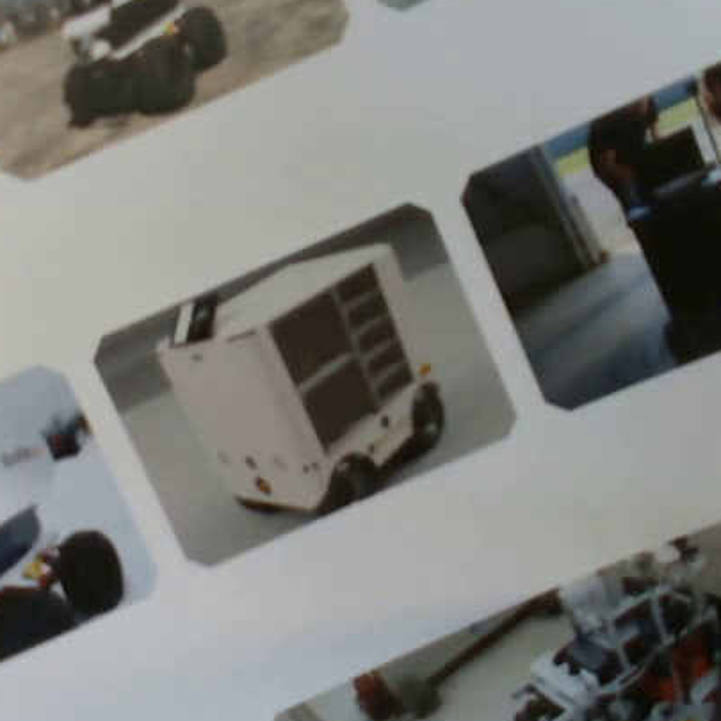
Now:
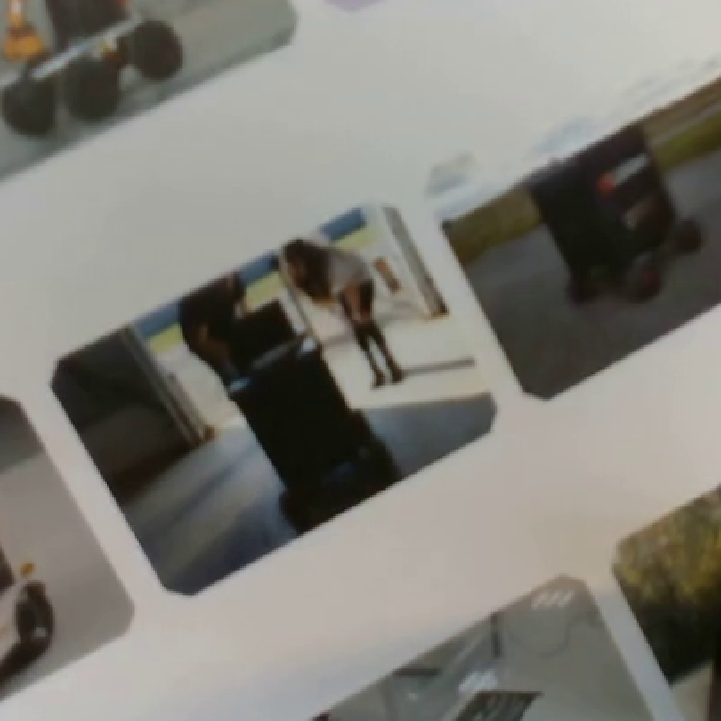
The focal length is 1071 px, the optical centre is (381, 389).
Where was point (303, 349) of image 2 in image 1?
[709, 180]
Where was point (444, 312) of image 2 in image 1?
out of view
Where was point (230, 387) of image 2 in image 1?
[630, 213]
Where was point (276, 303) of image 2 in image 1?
[689, 131]
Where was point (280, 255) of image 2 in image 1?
[699, 79]
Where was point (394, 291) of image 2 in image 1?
out of view
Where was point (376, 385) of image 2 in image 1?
out of view
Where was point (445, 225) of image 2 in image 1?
out of view
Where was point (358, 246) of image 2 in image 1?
out of view
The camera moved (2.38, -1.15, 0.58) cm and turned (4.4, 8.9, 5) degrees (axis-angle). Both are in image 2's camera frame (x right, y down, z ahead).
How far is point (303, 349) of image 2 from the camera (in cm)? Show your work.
Match in image 1: (709, 180)
Lens distortion: small
Corrected for the turn = (709, 180) rotated by (-4.4, -8.9, -5) degrees = (516, 250)
Shift in x = 516 − 303 = 213 px
Pixels from centre = 516 − 381 = 135 px
Depth = (focal length × move right − pixels from centre × move ahead) / shift = (1071 × 2.38 − 135 × 0.58) / 213 = (2548.98 − 78.3) / 213 = 2470.68 / 213 = 11.6 cm
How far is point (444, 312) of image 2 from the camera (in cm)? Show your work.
Match in image 1: out of view, so can't triangulate
Depth by eye ≈ 11.7 cm
